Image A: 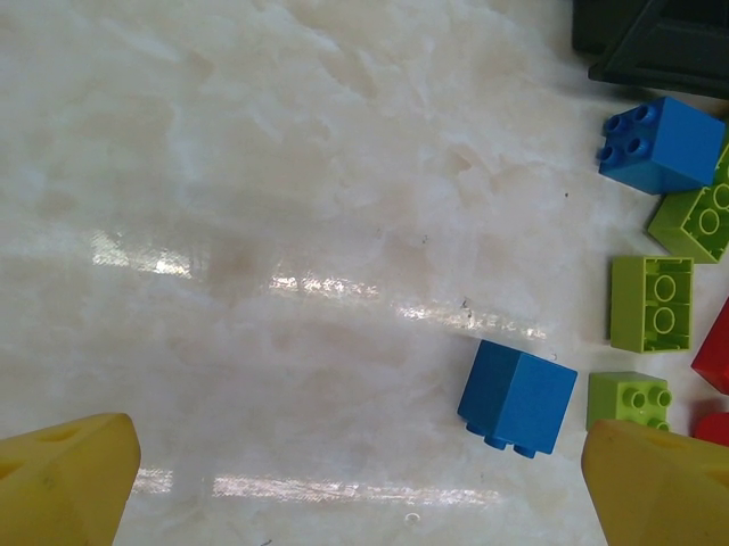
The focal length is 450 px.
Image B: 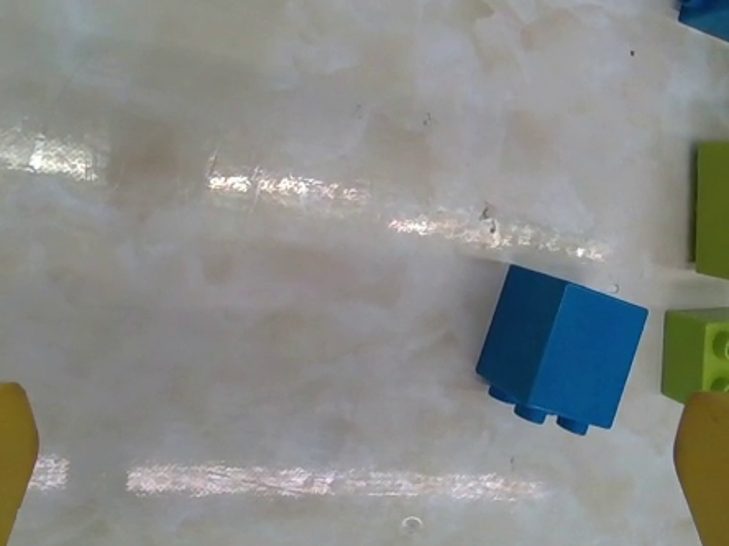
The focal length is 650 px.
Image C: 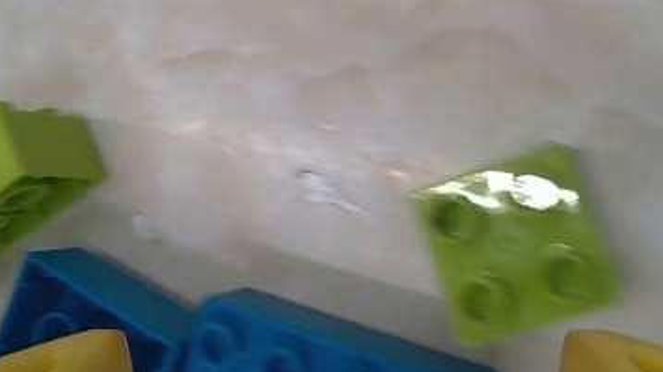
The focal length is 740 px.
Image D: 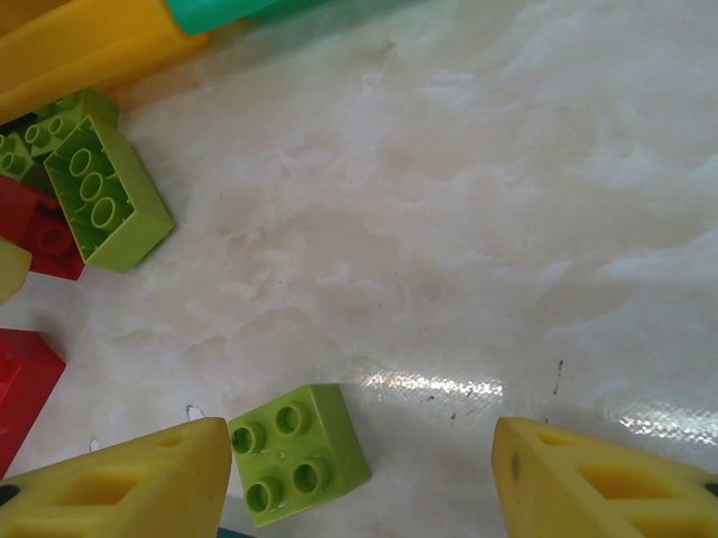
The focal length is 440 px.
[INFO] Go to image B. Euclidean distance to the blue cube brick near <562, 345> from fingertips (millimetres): 114
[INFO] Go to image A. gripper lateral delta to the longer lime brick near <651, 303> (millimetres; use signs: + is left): -149
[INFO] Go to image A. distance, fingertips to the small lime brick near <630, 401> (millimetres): 180
